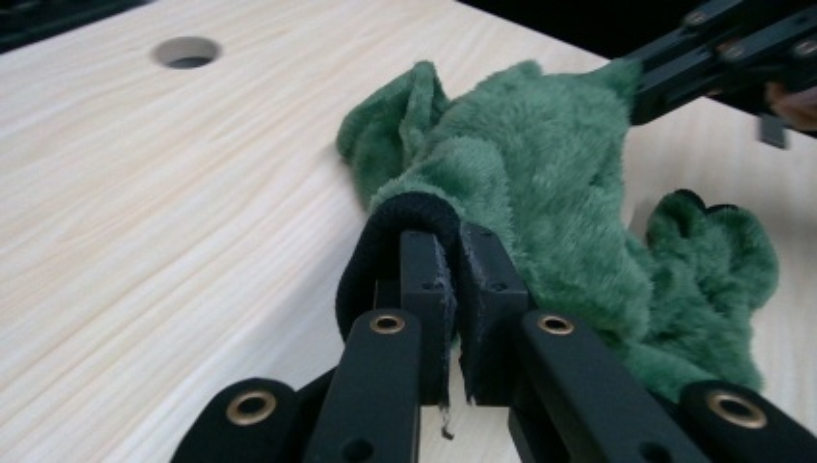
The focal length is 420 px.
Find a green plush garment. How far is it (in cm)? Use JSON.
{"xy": [509, 149], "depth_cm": 14.7}
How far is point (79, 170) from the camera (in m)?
0.24
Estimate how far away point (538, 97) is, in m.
0.16
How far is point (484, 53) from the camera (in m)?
0.39
